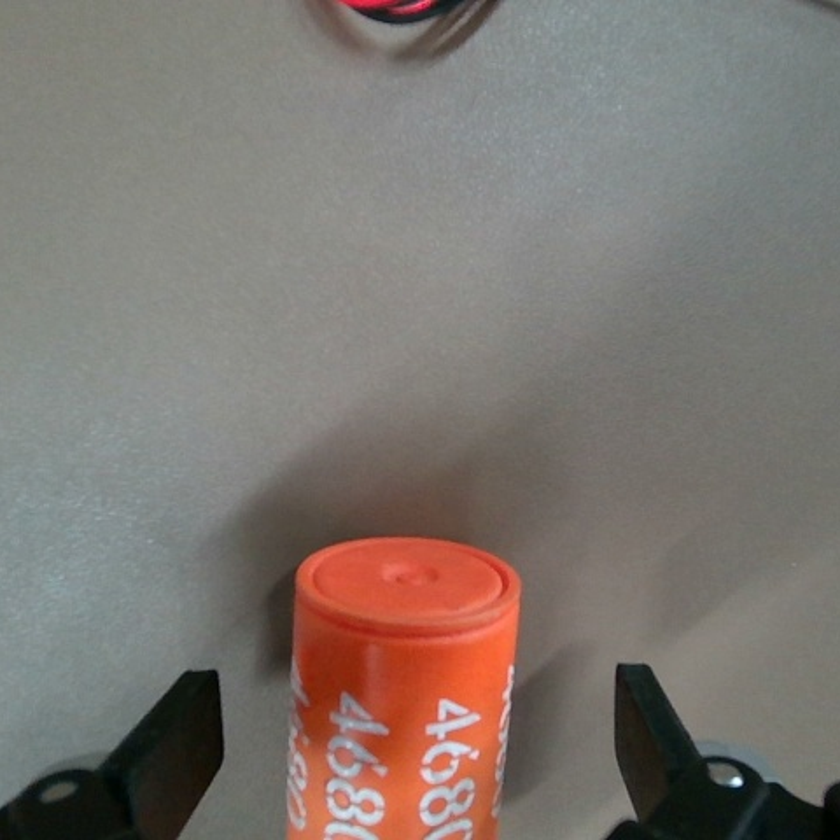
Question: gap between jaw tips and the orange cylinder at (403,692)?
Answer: Looks like 1.7 inches.

